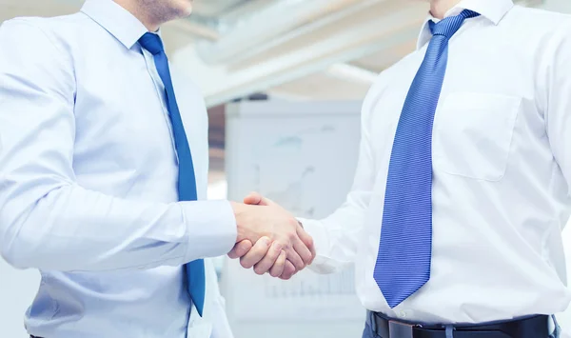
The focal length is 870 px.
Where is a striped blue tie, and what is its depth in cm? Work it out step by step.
Position in the image: (413, 175)
Opposite edges: (393, 307), (442, 21)
Size in pixels = sqrt((442 - 393)**2 + (307 - 21)**2) = 290 px
True size ~ 49.7 cm
Depth = focal length * true size / size in pixels = 870 * 49.7 / 290 = 149.1 cm
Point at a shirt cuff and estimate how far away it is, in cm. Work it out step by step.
Position in the image: (208, 228)
Opposite edges: (208, 256), (209, 201)
Size in pixels = sqrt((209 - 208)**2 + (256 - 201)**2) = 55 px
True size ~ 8.6 cm
Depth = focal length * true size / size in pixels = 870 * 8.6 / 55 = 136.0 cm
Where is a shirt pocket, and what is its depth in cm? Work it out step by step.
Position in the image: (475, 134)
Opposite edges: (451, 173), (499, 94)
Size in pixels = sqrt((499 - 451)**2 + (173 - 94)**2) = 92 px
True size ~ 15.7 cm
Depth = focal length * true size / size in pixels = 870 * 15.7 / 92 = 148.5 cm
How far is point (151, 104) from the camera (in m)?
1.501
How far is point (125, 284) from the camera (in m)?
1.411
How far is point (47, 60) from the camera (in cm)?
137.2
